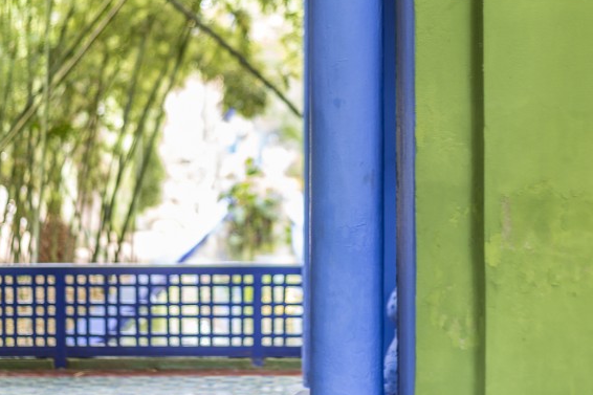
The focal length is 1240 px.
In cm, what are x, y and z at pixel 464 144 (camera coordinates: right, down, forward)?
(49, -16, 364)

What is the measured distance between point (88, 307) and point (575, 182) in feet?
20.2

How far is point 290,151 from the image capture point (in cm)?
1687

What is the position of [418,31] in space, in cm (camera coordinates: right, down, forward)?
(36, -48, 363)

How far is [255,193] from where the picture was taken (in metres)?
11.5

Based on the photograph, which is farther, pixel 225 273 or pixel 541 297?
pixel 225 273

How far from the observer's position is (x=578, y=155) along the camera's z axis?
11.7 ft

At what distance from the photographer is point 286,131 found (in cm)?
1649

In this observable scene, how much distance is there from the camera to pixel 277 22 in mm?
15686

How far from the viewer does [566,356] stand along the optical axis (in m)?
3.59

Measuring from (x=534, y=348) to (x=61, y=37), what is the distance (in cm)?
698

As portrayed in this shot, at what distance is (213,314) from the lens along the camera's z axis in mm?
9187

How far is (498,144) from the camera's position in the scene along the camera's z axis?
3559mm

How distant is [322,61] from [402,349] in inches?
36.0

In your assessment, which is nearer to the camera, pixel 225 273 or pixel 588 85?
pixel 588 85

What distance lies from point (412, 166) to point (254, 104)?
9.78 m

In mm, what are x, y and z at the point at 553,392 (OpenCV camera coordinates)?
(737, 558, 3593)

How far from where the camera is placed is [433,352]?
3.66 meters

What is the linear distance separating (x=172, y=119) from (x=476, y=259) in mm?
12375

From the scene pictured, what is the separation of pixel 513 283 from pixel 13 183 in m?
7.14

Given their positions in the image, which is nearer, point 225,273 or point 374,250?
point 374,250
